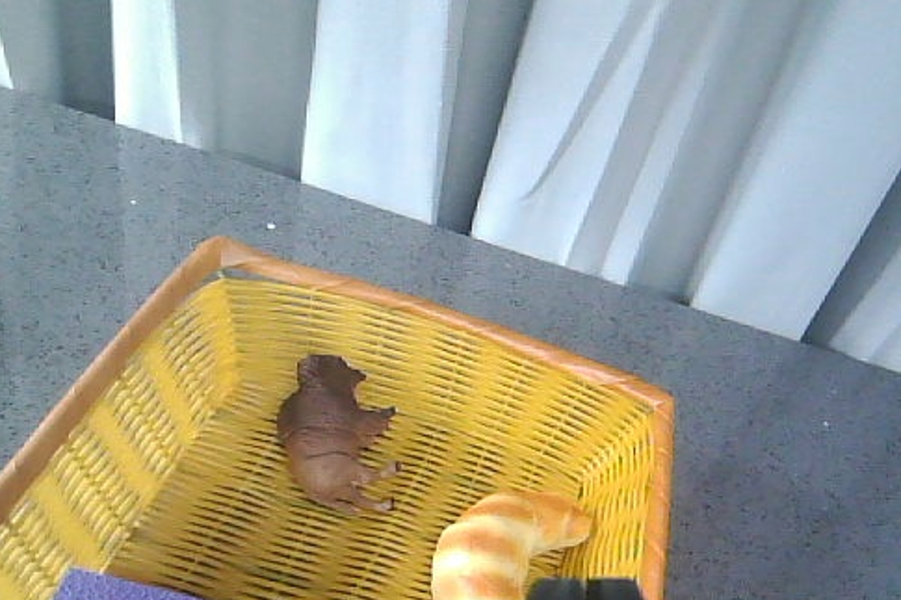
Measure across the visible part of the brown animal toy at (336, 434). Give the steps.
Actual span ≈ 8.7 cm
Opposite edges: (332, 356), (341, 510)
Span in the image = √((341 − 332)² + (510 − 356)²) = 154 px
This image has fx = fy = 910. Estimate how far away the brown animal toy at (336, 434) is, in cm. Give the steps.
Depth = focal length × actual span ÷ span in the image = 910 × 8.7 ÷ 154 = 51.4 cm
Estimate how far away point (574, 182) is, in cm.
66.1
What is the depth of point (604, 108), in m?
0.614
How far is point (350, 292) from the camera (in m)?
0.525
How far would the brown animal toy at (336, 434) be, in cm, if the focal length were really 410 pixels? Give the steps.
Depth = focal length × actual span ÷ span in the image = 410 × 8.7 ÷ 154 = 23.2 cm
